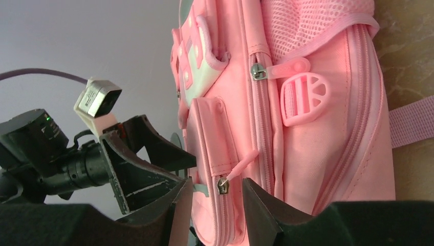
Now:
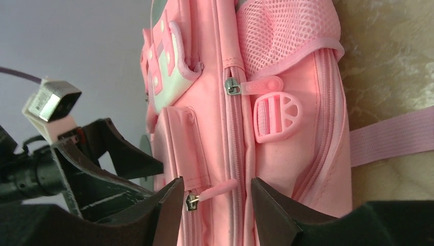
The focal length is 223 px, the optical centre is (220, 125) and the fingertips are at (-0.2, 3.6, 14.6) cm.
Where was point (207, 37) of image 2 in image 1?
[233, 27]
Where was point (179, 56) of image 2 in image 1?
[207, 47]
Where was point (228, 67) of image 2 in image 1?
[253, 54]
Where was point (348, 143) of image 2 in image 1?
[387, 123]
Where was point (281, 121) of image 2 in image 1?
[308, 101]
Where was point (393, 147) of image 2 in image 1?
out of view
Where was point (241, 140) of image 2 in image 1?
[268, 124]
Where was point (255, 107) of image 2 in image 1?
[282, 90]
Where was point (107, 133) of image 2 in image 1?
[143, 129]
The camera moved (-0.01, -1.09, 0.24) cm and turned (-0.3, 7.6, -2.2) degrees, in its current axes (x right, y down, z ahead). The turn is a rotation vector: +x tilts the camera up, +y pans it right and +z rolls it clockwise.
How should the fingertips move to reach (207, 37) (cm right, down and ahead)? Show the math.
Same point in image 1: (233, 27)
Lens distortion: small
With the camera's turn undone = (233, 27) rotated by (0.3, -7.6, 2.2) degrees = (207, 26)
Shift in y = 26 - 37 = -11 px
Pixels from centre = 26 - 125 = -99 px
Depth = (focal length * move down - pixels from centre * move ahead) / shift = (223 * (-1.09) - (-99) * 0.24) / (-11) = (-243.07 - (-23.76)) / (-11) = -219.31 / (-11) = 19.9 cm
Right of the camera = (x - centre x) * depth / focal length = (207 - 220) * 19.9 / 223 = -1.2 cm
Down from the camera = (y - centre y) * depth / focal length = (37 - 125) * 19.9 / 223 = -7.9 cm
Offset = (right, down, depth) - fingertips = (-1.2, -7.9, 19.9) - (-0.2, 3.6, 14.6) = (-1.0, -11.5, 5.3) cm
If I closed now, would that point be between the fingertips? no
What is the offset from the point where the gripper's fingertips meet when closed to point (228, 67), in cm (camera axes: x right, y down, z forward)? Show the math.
Same point in image 1: (253, 54)
Lens distortion: small
With the camera's turn undone = (253, 54) rotated by (0.3, -7.6, 2.2) degrees = (226, 54)
Shift in y = 54 - 67 = -13 px
Pixels from centre = 54 - 125 = -71 px
Depth = (focal length * move down - pixels from centre * move ahead) / shift = (223 * (-1.09) - (-71) * 0.24) / (-13) = (-243.07 - (-17.04)) / (-13) = -226.03 / (-13) = 17.4 cm
Right of the camera = (x - centre x) * depth / focal length = (228 - 220) * 17.4 / 223 = 0.6 cm
Down from the camera = (y - centre y) * depth / focal length = (67 - 125) * 17.4 / 223 = -4.5 cm
Offset = (right, down, depth) - fingertips = (0.6, -4.5, 17.4) - (-0.2, 3.6, 14.6) = (0.8, -8.1, 2.8) cm
If I closed now, would that point be between the fingertips? no
